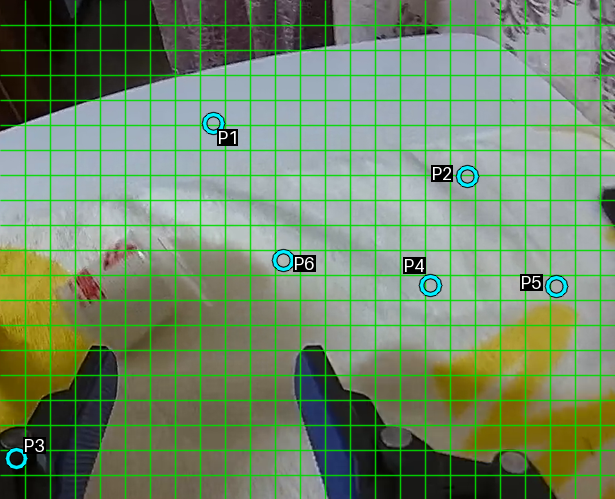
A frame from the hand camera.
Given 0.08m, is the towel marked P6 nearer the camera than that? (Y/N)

N.

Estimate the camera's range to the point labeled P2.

0.219m.

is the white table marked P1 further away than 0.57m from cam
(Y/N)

N.

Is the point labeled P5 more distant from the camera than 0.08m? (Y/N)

Y.

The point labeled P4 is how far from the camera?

0.176m.

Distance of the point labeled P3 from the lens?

0.058m.

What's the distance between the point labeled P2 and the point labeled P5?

0.077m.

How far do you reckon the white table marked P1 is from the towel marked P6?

0.131m.

